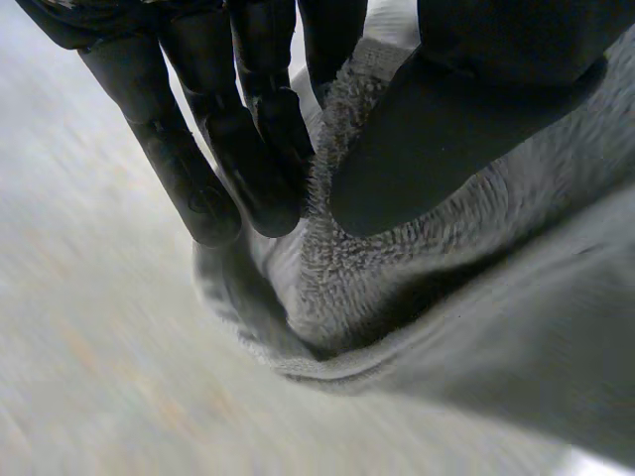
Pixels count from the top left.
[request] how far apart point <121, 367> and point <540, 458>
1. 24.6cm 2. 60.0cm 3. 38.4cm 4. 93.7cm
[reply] 2
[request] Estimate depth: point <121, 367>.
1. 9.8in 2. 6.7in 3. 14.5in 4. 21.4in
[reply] 4
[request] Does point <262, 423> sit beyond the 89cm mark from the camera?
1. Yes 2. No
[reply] 2
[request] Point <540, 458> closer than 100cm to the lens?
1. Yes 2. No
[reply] 1
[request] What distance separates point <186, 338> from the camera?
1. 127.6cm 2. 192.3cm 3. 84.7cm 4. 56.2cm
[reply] 4
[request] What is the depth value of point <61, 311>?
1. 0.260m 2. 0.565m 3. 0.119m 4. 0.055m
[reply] 2
